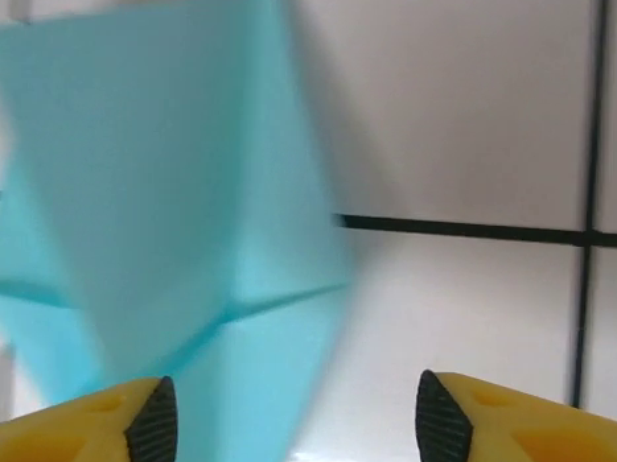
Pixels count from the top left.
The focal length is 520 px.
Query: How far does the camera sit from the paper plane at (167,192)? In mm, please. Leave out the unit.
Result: 149
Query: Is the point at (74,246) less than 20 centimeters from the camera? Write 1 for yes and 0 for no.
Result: 1
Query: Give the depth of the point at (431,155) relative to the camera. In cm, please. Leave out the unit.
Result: 14.8
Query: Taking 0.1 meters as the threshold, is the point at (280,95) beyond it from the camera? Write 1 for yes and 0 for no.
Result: 1
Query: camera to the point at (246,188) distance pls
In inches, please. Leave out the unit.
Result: 6.6
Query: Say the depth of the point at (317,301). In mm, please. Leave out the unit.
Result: 161
